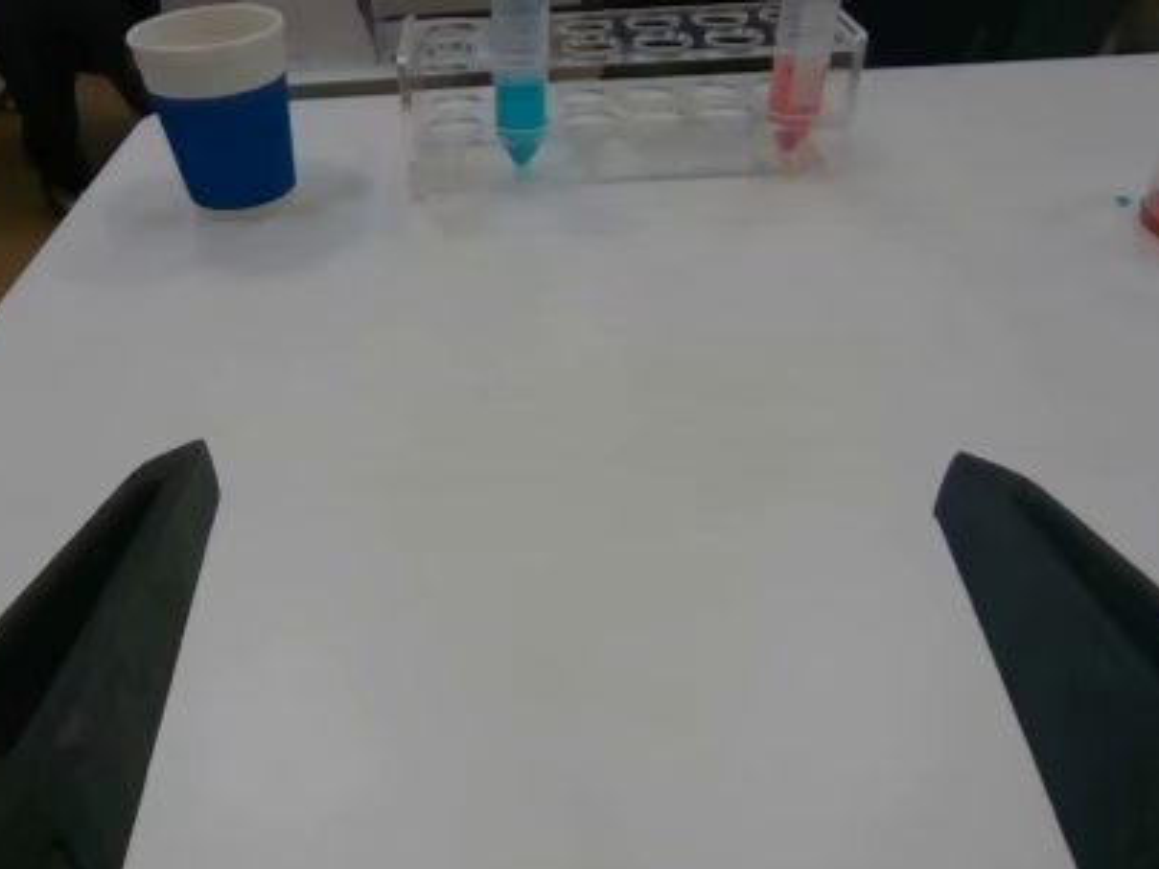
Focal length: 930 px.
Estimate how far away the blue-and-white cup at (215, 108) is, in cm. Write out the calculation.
True span ≈ 6.3 cm
Endpoints: (160, 113), (286, 102)
Span in pixels = √((286 − 160)² + (113 − 102)²) = 126 px
Depth = focal length × true span ÷ span in pixels = 930 × 6.3 ÷ 126 = 46.5 cm
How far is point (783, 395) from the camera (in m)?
0.366
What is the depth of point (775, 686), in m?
0.266
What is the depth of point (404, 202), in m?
0.510
